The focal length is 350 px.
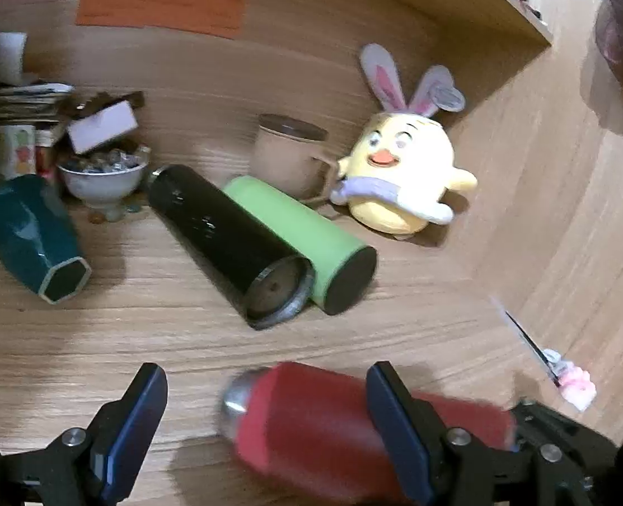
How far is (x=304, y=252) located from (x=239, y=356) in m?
0.10

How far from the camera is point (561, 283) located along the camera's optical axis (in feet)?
1.10

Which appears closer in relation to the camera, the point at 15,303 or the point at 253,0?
the point at 15,303

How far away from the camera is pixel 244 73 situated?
1.331 ft

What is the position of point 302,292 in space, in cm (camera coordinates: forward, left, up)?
(26.9, 0.7, -3.1)

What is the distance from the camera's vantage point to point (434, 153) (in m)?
0.42

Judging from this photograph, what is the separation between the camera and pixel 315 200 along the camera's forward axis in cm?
42.1

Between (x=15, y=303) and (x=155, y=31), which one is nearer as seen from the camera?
(x=15, y=303)

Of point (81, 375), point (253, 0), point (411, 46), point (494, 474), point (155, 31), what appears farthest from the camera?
point (411, 46)

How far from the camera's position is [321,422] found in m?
0.11

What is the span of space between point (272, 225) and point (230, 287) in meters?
0.09

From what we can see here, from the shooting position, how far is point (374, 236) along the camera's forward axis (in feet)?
1.56

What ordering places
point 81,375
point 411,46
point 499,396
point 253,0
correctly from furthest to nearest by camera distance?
point 411,46 → point 253,0 → point 499,396 → point 81,375

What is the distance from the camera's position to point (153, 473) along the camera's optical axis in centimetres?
12.9

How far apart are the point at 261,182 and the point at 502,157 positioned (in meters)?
0.33

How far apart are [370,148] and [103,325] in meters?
0.39

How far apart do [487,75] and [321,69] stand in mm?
246

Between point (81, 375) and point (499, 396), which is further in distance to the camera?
point (499, 396)

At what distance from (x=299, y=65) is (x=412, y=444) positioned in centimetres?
47.3

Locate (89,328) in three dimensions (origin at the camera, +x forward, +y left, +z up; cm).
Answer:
(19.4, 14.9, -5.0)

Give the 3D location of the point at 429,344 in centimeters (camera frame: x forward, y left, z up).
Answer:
(29.5, -10.9, -8.1)

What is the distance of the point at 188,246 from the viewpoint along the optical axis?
0.892ft

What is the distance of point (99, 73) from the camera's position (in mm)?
318
